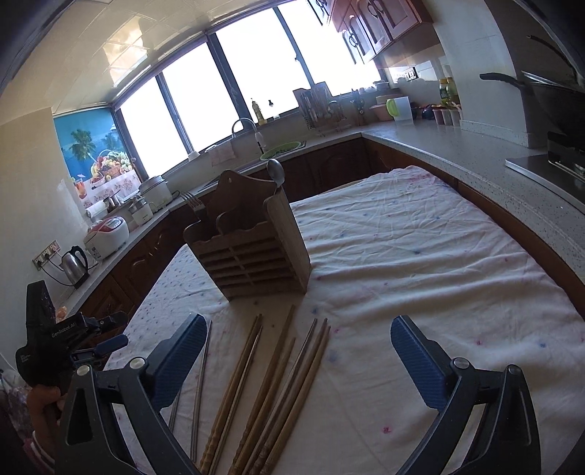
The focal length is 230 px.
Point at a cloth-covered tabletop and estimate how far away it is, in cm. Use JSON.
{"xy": [421, 262], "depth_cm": 26.5}
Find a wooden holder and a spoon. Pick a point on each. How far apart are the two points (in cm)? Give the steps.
Wooden holder: pixel (253, 251), depth ≈ 28.5 cm
Spoon: pixel (275, 174), depth ≈ 27.9 cm
Offset across the image ≈ 10.4 cm
Depth offset = 28.5 − 27.9 = 0.6 cm
Total distance = √(offset across the image² + depth offset²) = √(10.4² + 0.6²) = 10.4 cm
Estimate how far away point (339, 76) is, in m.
1.499
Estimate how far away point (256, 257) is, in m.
0.291
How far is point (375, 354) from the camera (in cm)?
19.6
